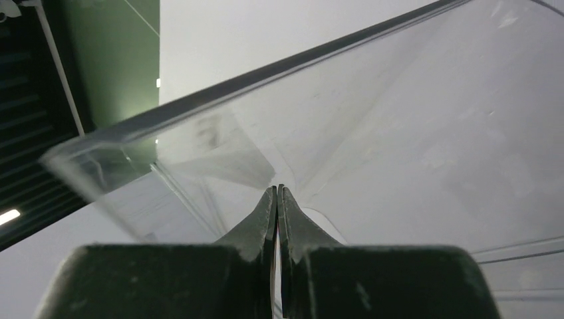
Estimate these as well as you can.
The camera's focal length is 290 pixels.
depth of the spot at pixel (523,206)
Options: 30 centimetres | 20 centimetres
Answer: 30 centimetres
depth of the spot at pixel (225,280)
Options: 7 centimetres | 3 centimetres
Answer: 3 centimetres
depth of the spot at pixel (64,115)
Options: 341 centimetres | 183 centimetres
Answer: 183 centimetres
